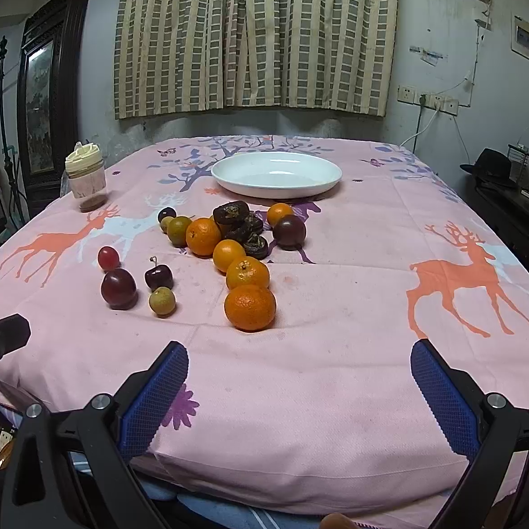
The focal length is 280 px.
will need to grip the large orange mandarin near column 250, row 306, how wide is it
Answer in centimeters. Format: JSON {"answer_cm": 4.3}
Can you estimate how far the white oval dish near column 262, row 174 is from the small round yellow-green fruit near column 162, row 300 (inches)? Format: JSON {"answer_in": 16.5}
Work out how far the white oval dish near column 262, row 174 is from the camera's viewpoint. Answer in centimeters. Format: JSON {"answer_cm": 58.0}
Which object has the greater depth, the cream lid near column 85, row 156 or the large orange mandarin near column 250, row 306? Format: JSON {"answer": "cream lid"}
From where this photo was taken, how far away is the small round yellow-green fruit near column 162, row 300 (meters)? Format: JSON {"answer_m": 0.232}
